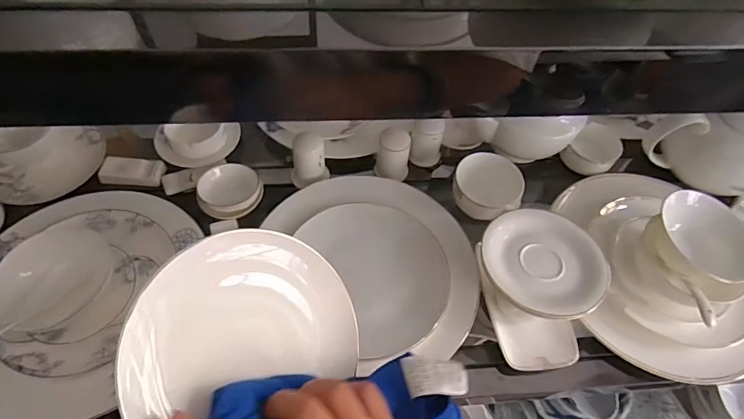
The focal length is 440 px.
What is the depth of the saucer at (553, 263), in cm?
45.0
